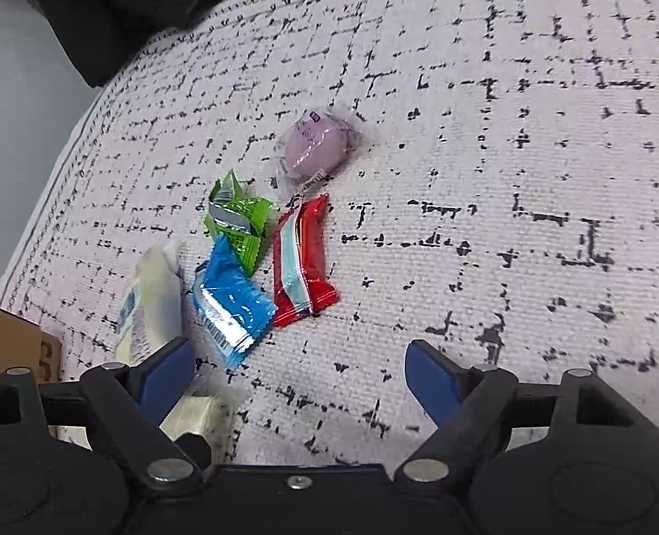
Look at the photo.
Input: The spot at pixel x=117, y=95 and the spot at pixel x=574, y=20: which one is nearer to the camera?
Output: The spot at pixel x=574, y=20 is closer.
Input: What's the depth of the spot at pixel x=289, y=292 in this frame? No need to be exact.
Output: Depth: 21 cm.
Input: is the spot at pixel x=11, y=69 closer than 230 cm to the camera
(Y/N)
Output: Y
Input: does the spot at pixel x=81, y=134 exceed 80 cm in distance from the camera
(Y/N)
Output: N
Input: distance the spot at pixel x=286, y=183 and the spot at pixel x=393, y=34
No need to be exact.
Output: Estimated: 13 cm.
